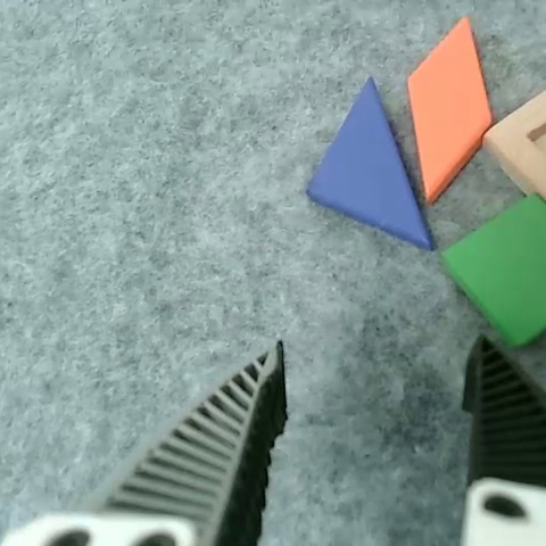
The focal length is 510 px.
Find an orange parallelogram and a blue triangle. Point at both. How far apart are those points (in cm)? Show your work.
Orange parallelogram: at (448, 108), depth ~ 17.3 cm
Blue triangle: at (369, 171), depth ~ 17.2 cm
Gap across the image ~ 3.4 cm
Depth gap = 17.3 - 17.2 = 0.1 cm
Distance = sqrt(gap across the image**2 + depth gap**2) = sqrt(3.4**2 + 0.1**2) = 3.4 cm
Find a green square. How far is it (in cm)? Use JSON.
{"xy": [528, 267], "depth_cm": 15.1}
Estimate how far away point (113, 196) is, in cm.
19.9
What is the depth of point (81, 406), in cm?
17.3
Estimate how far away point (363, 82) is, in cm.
19.6
